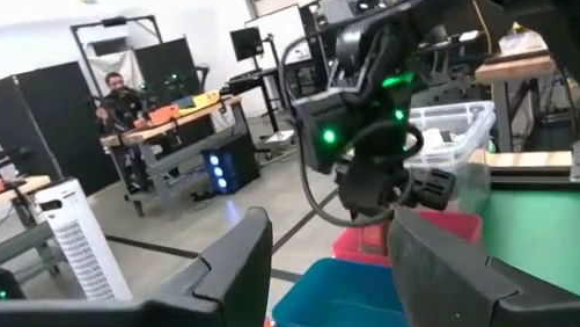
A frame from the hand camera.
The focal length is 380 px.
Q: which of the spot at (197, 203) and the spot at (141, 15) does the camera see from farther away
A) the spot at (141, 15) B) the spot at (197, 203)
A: A
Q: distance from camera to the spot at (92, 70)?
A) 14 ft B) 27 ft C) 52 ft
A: A
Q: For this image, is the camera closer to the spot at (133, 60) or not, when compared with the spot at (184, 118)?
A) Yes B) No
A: B
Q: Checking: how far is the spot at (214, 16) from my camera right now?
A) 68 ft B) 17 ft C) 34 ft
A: B
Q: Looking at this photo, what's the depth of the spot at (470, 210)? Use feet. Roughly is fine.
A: 2 ft
